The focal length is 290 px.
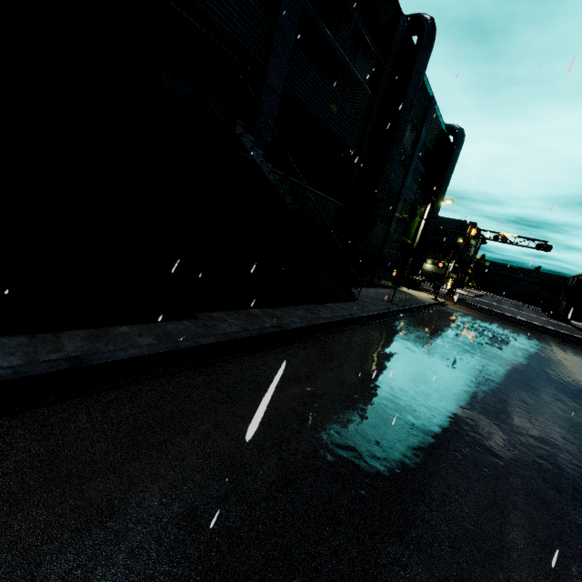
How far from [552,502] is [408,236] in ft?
86.5

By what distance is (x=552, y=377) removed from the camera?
40.7ft

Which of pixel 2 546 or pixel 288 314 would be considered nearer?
pixel 2 546

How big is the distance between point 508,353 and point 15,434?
18487 millimetres

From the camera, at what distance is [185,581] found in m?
2.47

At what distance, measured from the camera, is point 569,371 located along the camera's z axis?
47.8 feet

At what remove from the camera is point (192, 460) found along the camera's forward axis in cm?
365

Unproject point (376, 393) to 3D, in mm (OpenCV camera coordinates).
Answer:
(1967, 2366, 6730)

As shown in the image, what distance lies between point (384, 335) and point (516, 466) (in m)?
6.68

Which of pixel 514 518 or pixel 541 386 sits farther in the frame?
pixel 541 386

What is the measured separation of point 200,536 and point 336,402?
3.55 m

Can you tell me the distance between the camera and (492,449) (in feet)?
18.7

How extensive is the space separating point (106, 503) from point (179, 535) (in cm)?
80

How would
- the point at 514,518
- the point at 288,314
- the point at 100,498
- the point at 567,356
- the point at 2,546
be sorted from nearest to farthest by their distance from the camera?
the point at 2,546 → the point at 100,498 → the point at 514,518 → the point at 288,314 → the point at 567,356

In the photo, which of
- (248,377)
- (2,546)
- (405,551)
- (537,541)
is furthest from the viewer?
(248,377)

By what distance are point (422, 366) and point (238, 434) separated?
7.21m

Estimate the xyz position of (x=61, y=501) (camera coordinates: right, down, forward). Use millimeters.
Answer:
(-2215, 2030, 2807)

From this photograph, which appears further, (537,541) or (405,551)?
(537,541)

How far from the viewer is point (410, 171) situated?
2288cm

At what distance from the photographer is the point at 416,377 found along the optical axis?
27.3 feet

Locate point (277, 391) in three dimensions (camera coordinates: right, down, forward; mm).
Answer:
(-258, 1969, 5703)

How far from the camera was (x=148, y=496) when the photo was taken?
3.07 metres

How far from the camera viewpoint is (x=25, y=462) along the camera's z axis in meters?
3.08
